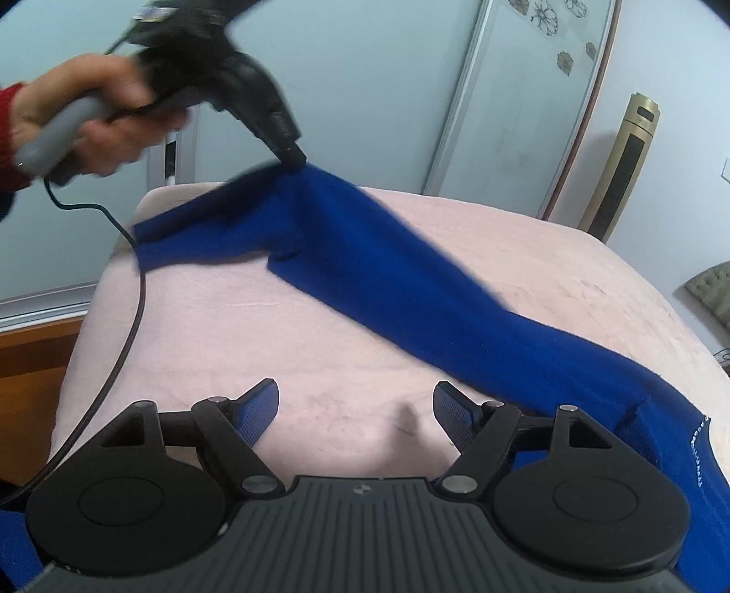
point (174, 392) vs point (404, 135) closest: point (174, 392)
deeper of point (376, 319) and point (560, 168): point (560, 168)
distance camera to point (494, 149): 0.998 m
